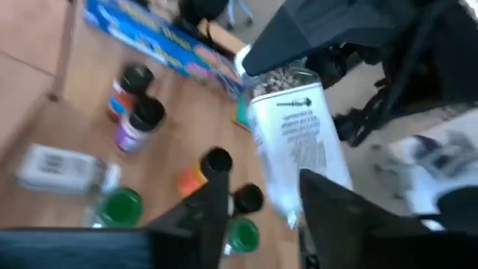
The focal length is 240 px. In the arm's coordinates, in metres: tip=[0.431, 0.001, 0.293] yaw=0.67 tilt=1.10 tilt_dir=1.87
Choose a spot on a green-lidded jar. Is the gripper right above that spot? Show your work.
Green-lidded jar: pixel (243, 232)
Where the gripper would land: (115, 264)
Error right in the image ~ 0.126 m
Error up in the image ~ 0.035 m
Image right, in the arm's axes = (cos(yaw), sin(yaw)) = (cos(0.67), sin(0.67)) = (0.784, 0.621)
Image up, in the arm's axes = (-sin(yaw), cos(yaw)) = (-0.621, 0.784)
Move = error right * image right + error up * image up = 0.126 * (0.784, 0.621) + 0.035 * (-0.621, 0.784) = (0.077, 0.106) m
Goal = tip + move = (0.431, 0.001) + (0.077, 0.106) = (0.508, 0.107) m
Distance to move = sqrt(0.077**2 + 0.106**2) = 0.131 m
Lined up (within 0.02 m)? 0.131 >= 0.02, so no
